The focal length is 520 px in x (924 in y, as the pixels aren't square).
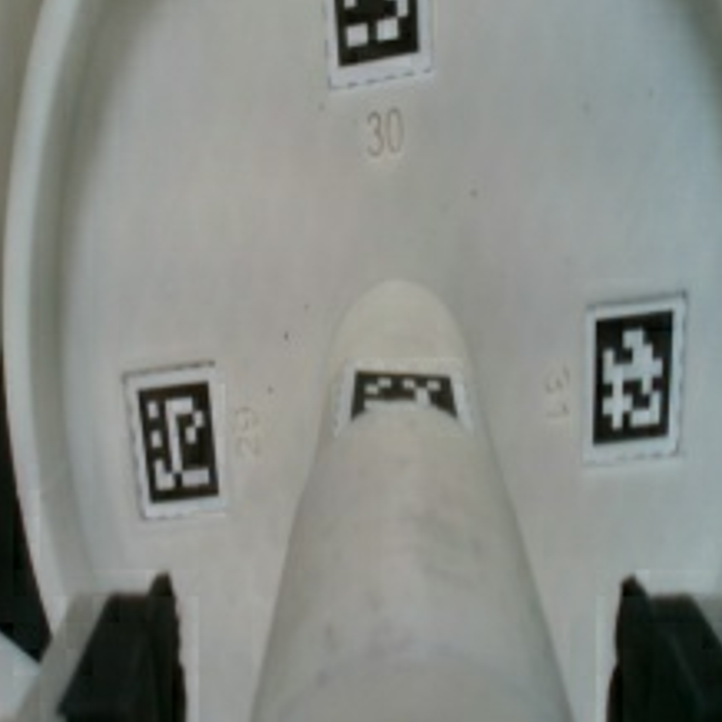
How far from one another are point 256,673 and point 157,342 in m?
0.063

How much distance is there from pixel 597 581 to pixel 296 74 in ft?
0.374

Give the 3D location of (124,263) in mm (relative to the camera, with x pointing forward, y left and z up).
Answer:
(142, 64, 15)

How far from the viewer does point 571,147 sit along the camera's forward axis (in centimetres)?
13.0

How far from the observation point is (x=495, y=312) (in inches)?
5.44

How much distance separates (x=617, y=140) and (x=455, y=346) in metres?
0.049

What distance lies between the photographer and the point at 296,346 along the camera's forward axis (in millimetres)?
143

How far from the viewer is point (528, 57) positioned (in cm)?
12.7

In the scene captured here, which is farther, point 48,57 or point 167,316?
point 167,316

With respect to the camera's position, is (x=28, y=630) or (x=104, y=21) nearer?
(x=104, y=21)

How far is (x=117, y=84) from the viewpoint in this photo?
0.438 ft

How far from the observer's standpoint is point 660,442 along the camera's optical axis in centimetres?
14.1

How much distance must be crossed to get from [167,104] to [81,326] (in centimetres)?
4.3

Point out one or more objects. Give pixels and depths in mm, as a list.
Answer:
- disc [187, 187]: 137 mm
- post [402, 518]: 66 mm

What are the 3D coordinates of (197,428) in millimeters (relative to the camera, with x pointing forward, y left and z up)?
(149, 46, -11)

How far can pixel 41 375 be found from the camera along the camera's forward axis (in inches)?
5.51

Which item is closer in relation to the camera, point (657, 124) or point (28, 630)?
point (657, 124)

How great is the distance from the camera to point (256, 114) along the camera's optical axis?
133mm
